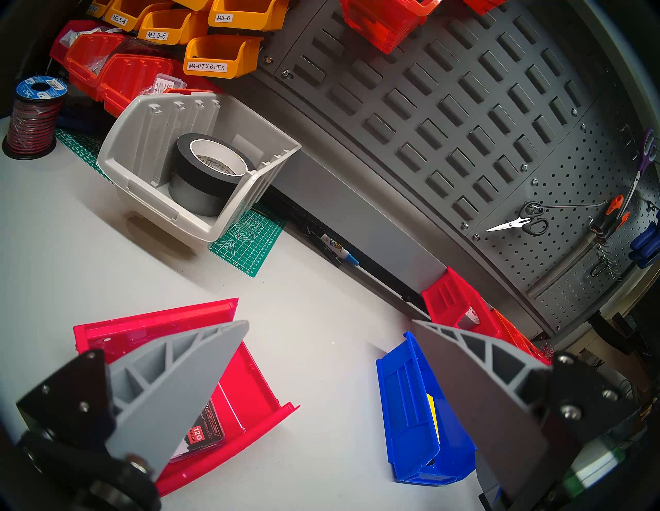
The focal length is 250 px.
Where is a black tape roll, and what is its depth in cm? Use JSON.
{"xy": [212, 178], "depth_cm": 28.2}
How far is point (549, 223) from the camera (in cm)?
45.2
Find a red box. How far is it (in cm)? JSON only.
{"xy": [248, 408], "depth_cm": 21.8}
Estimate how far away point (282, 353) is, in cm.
30.0
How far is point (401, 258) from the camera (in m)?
0.49
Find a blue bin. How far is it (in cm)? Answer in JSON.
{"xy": [422, 460], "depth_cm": 24.1}
